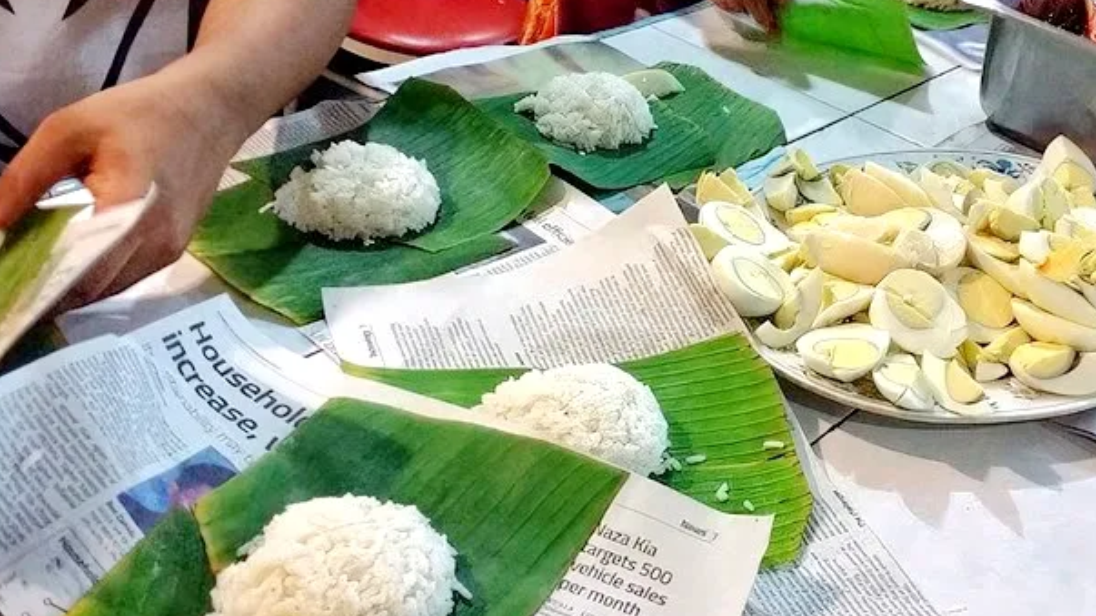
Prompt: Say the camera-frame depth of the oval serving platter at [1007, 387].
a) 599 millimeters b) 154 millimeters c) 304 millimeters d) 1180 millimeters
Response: d)

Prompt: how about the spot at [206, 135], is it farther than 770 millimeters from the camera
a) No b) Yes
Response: b)

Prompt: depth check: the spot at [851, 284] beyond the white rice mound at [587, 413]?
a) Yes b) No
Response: a)

